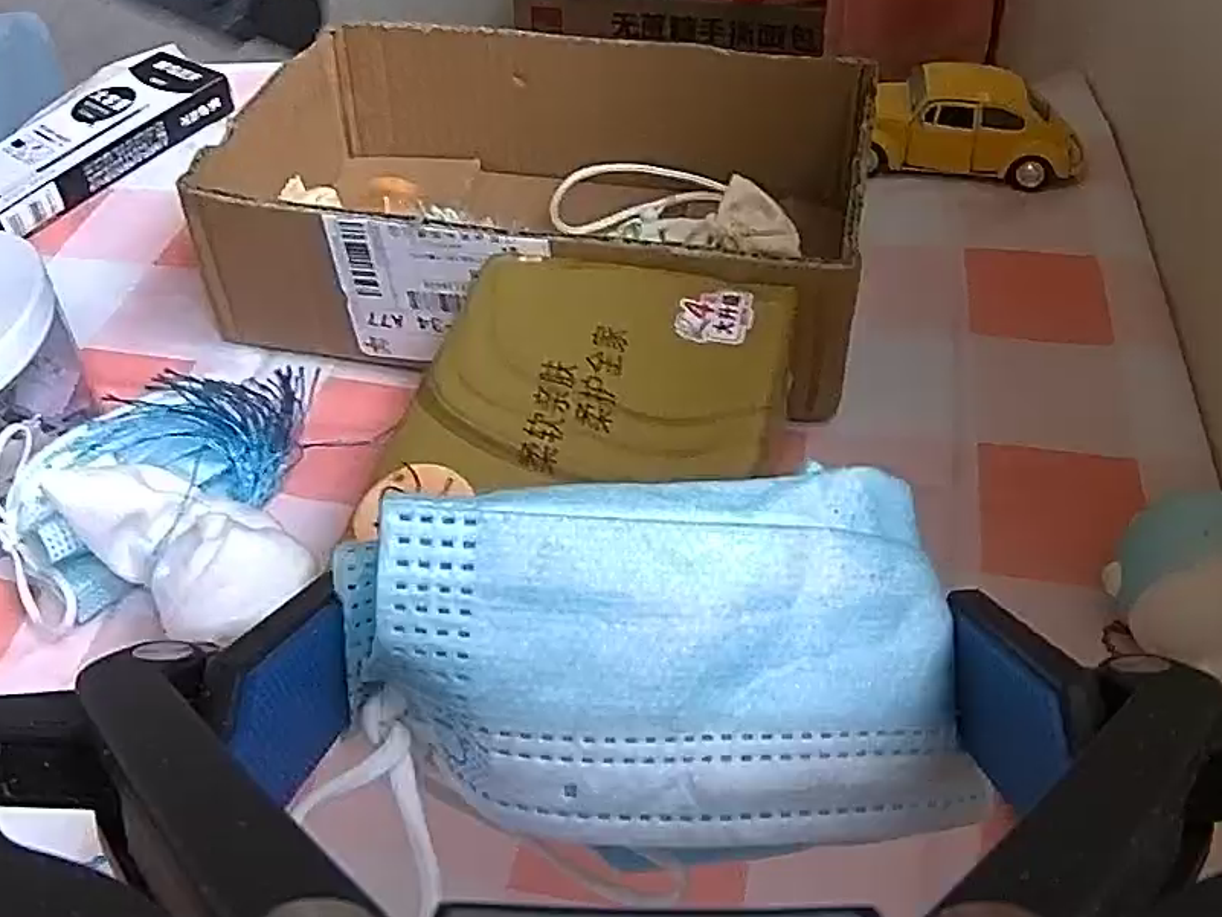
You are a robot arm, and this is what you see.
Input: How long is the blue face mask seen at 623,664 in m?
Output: It comes to about 0.068 m.
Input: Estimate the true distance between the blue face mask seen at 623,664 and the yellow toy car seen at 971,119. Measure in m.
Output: About 0.401 m.
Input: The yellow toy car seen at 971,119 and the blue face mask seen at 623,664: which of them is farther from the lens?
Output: The yellow toy car.
